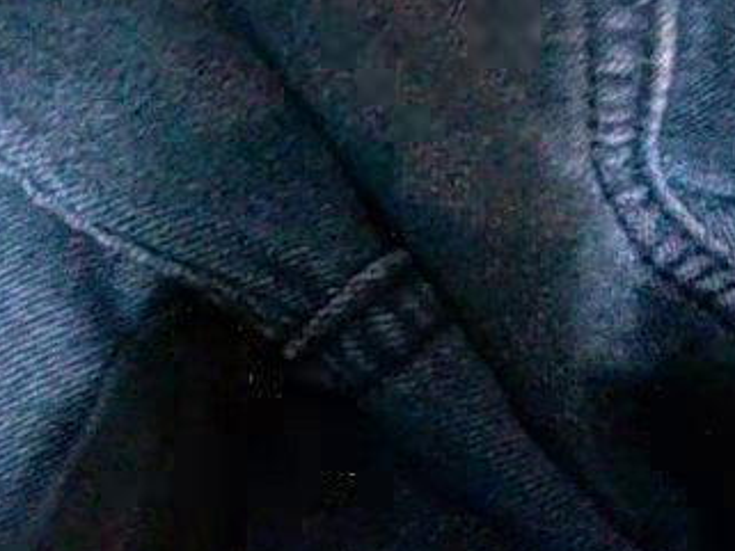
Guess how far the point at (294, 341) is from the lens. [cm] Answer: Somewhere near 8.5 centimetres.
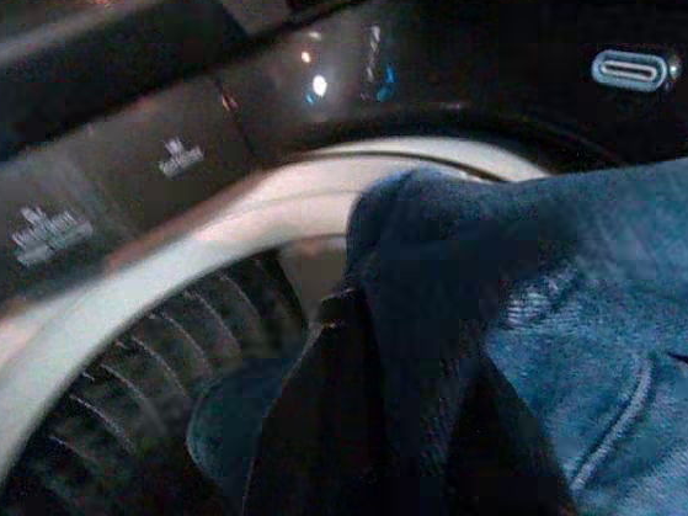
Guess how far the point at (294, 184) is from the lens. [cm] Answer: Somewhere near 38.1 centimetres.
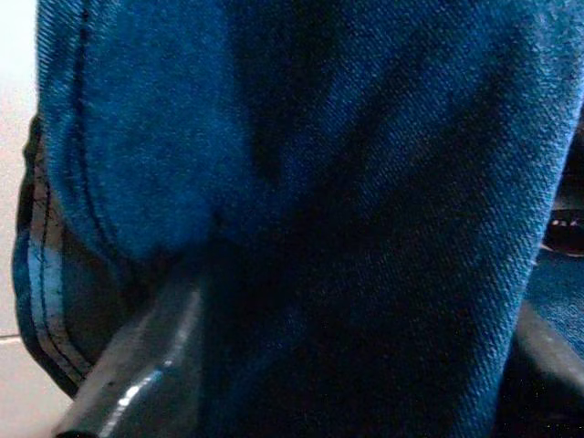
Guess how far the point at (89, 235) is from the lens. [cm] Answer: Somewhere near 7.9 centimetres.
